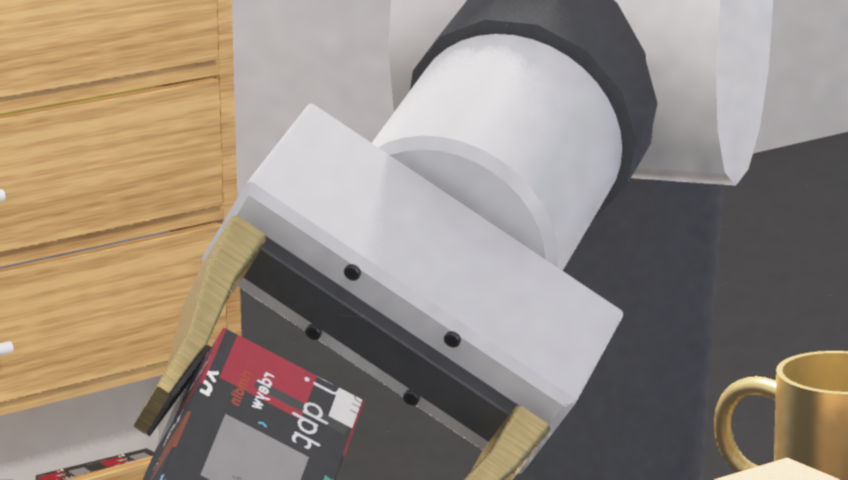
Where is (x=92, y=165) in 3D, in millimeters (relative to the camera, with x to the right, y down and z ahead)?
(-320, -72, 2726)

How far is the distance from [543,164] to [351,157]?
0.058 metres

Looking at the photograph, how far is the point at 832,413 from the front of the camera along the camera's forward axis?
1472 mm

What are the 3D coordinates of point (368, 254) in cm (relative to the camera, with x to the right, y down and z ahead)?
(-1.6, 0.4, 80.0)

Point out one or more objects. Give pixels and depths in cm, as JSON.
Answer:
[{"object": "mug", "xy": [798, 413], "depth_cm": 148.2}]

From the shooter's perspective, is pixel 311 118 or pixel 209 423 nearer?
pixel 209 423

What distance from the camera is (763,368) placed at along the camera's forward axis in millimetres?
3753

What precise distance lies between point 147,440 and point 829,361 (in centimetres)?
155.4

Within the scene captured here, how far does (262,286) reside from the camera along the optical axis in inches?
31.73

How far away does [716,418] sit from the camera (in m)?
1.536

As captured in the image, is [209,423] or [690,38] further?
[690,38]

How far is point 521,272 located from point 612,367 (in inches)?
10.86

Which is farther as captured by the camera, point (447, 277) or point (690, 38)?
point (690, 38)

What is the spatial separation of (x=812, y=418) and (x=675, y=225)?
16.07 inches

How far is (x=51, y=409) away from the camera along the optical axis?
290.7 centimetres

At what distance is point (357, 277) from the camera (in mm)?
798

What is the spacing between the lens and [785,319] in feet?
12.961

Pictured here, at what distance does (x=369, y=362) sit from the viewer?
2.673ft
